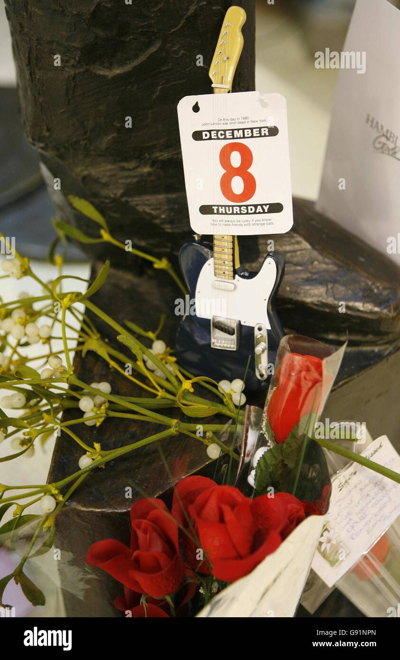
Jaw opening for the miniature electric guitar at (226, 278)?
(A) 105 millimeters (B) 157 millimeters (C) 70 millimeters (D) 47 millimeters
C
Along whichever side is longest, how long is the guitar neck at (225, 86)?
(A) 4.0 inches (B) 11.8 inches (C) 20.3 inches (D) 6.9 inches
D
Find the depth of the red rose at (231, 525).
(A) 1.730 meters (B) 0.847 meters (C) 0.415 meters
C
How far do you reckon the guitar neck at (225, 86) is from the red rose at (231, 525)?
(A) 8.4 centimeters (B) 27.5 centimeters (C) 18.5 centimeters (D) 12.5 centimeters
B
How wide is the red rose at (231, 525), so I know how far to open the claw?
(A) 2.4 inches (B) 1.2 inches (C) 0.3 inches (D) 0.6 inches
A
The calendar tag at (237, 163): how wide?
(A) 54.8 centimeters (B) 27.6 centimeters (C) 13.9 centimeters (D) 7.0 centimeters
D
